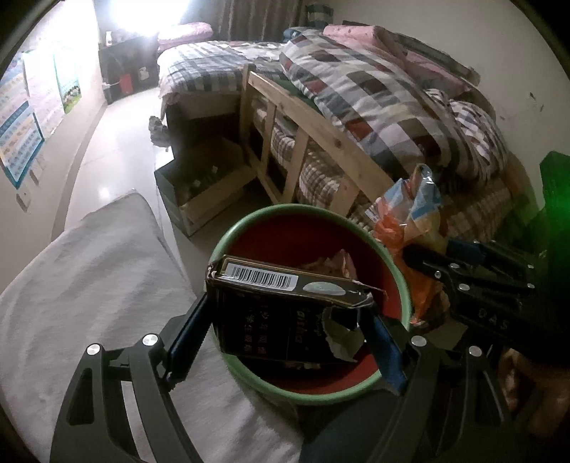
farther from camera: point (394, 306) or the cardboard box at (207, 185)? cardboard box at (207, 185)
